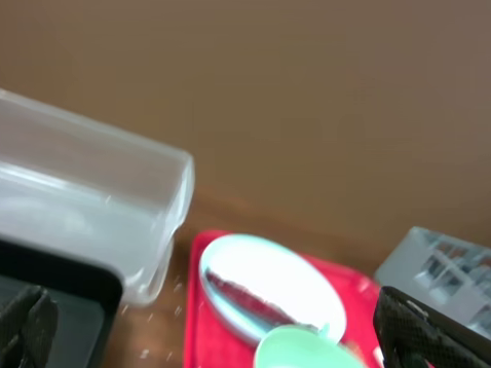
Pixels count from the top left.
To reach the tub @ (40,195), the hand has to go left.
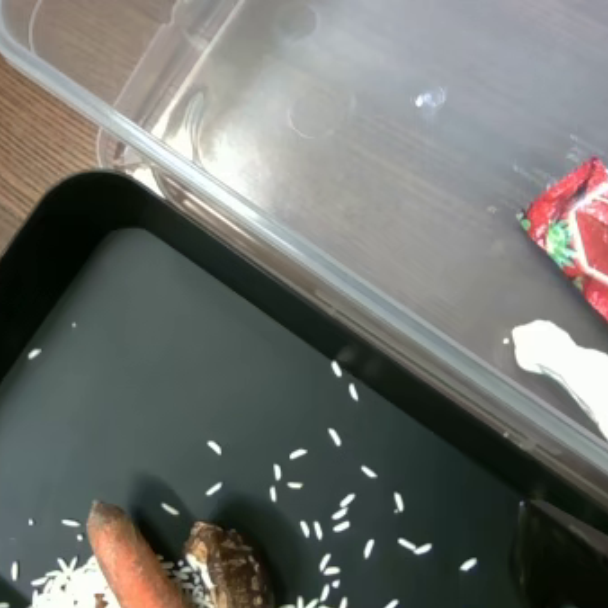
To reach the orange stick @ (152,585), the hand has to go left.
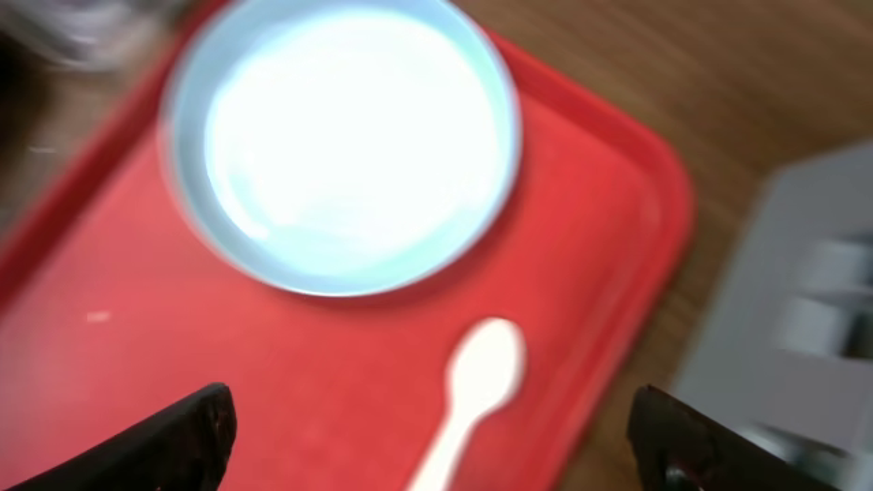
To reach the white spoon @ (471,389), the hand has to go right.
